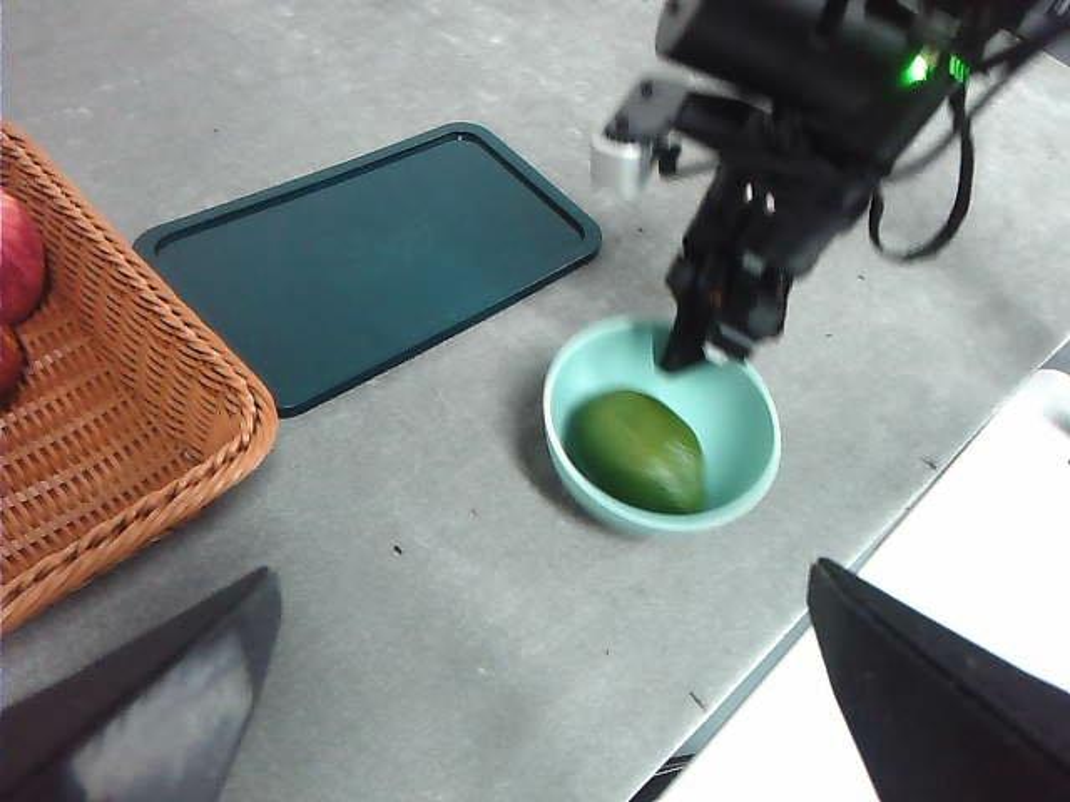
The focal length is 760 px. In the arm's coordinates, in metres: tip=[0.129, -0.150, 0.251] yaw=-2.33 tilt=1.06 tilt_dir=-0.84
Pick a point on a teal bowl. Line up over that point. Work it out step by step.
Teal bowl: at (723, 400)
Where the gripper would land: below the image
Error right in the image: about 0.121 m
Error up in the image: about 0.207 m
Image right, in the arm's axes = (cos(yaw), sin(yaw)) = (cos(-2.33), sin(-2.33)) = (-0.688, -0.725)
Image up, in the arm's axes = (-sin(yaw), cos(yaw)) = (0.725, -0.688)
Move = error right * image right + error up * image up = 0.121 * (-0.688, -0.725) + 0.207 * (0.725, -0.688) = (0.067, -0.230) m
New position = tip + move = (0.129, -0.150) + (0.067, -0.230) = (0.196, -0.380) m
Length of the move = sqrt(0.067^2 + (-0.230)^2) = 0.240 m
Lined up before moving (within 0.02 m)? 0.240 >= 0.02, so no
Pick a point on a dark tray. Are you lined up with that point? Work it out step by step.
Dark tray: at (331, 274)
Where the gripper would land: below the image
Error right in the image: about -0.107 m
Error up in the image: about 0.312 m
Image right, in the arm's axes = (cos(yaw), sin(yaw)) = (cos(-2.33), sin(-2.33)) = (-0.688, -0.725)
Image up, in the arm's axes = (-sin(yaw), cos(yaw)) = (0.725, -0.688)
Move = error right * image right + error up * image up = -0.107 * (-0.688, -0.725) + 0.312 * (0.725, -0.688) = (0.300, -0.137) m
New position = tip + move = (0.129, -0.150) + (0.300, -0.137) = (0.429, -0.287) m
Length of the move = sqrt(0.300^2 + (-0.137)^2) = 0.330 m
Lined up (within 0.02 m)? 0.330 >= 0.02, so no
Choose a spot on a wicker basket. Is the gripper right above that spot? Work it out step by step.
Wicker basket: at (136, 418)
Where the gripper would land: below the image
Error right in the image: about -0.183 m
Error up in the image: about 0.187 m
Image right, in the arm's axes = (cos(yaw), sin(yaw)) = (cos(-2.33), sin(-2.33)) = (-0.688, -0.725)
Image up, in the arm's axes = (-sin(yaw), cos(yaw)) = (0.725, -0.688)
Move = error right * image right + error up * image up = -0.183 * (-0.688, -0.725) + 0.187 * (0.725, -0.688) = (0.261, 0.004) m
New position = tip + move = (0.129, -0.150) + (0.261, 0.004) = (0.390, -0.146) m
Length of the move = sqrt(0.261^2 + 0.004^2) = 0.261 m
Lined up (within 0.02 m)? 0.261 >= 0.02, so no
